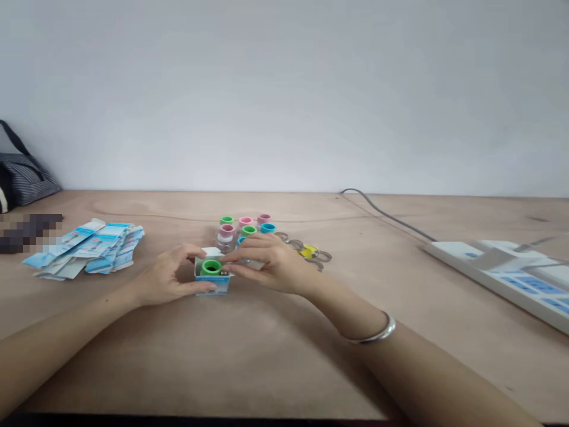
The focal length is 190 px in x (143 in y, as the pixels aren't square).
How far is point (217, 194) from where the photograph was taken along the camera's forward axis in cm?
61.1

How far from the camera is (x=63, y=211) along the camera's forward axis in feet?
1.067

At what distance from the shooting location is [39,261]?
17.6 centimetres

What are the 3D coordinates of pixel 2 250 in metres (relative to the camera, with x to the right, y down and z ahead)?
(-0.513, 0.101, 0.183)

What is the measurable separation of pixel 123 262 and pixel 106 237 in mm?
82

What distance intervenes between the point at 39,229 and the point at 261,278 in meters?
0.506

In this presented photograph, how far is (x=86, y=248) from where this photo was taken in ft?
0.721

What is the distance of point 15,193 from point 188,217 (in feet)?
1.620

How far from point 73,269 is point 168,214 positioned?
0.251 m

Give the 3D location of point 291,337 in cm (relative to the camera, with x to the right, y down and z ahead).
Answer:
(0.6, 20.2, 26.5)

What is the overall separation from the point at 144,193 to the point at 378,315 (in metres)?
0.599

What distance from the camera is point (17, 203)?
11.01 inches

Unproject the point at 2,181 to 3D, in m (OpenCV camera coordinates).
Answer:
(-0.663, -0.106, 0.231)

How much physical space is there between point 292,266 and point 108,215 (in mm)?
460

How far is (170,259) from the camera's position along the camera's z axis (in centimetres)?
21.1

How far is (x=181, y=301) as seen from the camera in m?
0.251

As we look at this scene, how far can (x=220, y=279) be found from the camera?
247 mm

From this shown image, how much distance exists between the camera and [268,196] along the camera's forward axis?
26.74 inches
